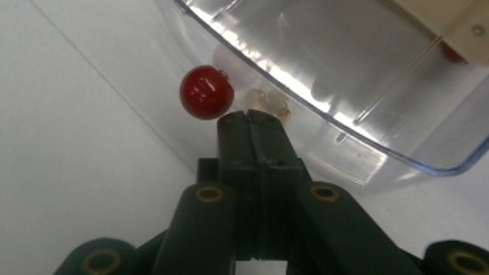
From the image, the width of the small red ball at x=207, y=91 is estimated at 1.9 centimetres.
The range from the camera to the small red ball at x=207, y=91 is 11.4 centimetres.
